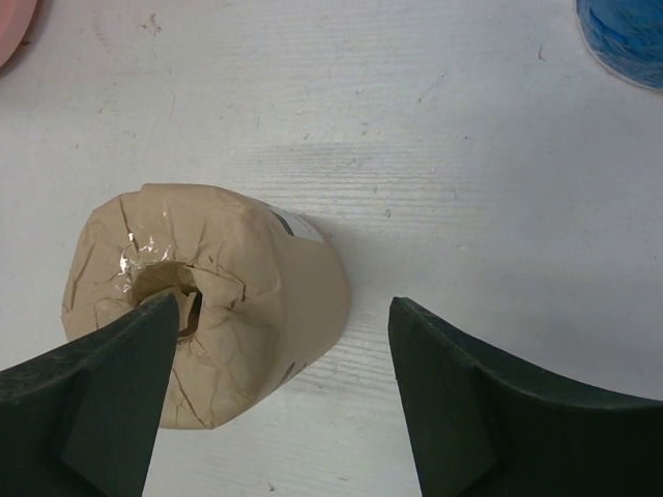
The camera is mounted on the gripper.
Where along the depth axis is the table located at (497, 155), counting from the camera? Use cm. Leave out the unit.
25.6
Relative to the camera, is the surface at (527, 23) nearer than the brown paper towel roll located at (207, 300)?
no
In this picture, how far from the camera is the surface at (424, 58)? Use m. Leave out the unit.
0.265
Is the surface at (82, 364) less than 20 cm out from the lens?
yes
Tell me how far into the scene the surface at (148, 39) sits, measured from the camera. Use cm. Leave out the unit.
31.2
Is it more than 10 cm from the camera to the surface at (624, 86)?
yes
